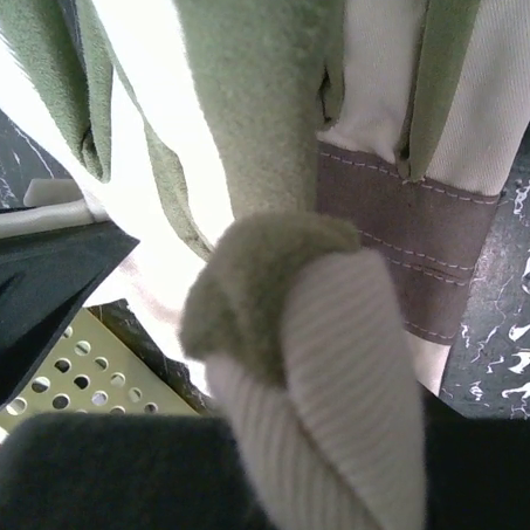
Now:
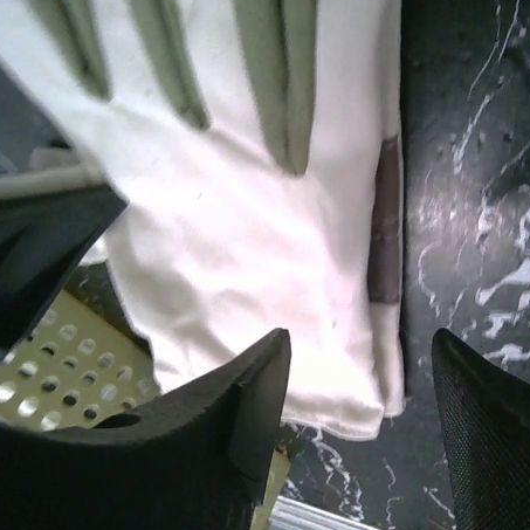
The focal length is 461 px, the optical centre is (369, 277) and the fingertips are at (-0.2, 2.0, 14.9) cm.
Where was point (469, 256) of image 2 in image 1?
[511, 294]
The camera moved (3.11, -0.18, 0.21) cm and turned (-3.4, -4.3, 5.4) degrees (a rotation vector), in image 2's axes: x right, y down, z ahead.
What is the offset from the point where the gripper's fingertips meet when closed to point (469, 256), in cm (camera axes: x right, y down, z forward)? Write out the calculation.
Match in image 1: (511, 294)
Lens distortion: small
Corrected for the turn = (511, 294) rotated by (3.4, 4.3, -5.4) degrees = (550, 251)
Shift in x = 550 - 469 = 81 px
Pixels from centre = 550 - 369 = 181 px
Depth = (focal length * move right - pixels from centre * move ahead) / shift = (461 * 3.11 - 181 * 0.21) / 81 = (1433.71 - 38.01) / 81 = 1395.7 / 81 = 17.2 cm
Right of the camera = (x - centre x) * depth / focal length = (469 - 369) * 17.2 / 461 = 3.7 cm
Down from the camera = (y - centre y) * depth / focal length = (256 - 277) * 17.2 / 461 = -0.8 cm
From the fingertips = (right, down, depth) - fingertips = (3.7, -0.8, 17.2) - (-0.2, 2.0, 14.9) = (3.9, -2.8, 2.3) cm
Between the fingers? no
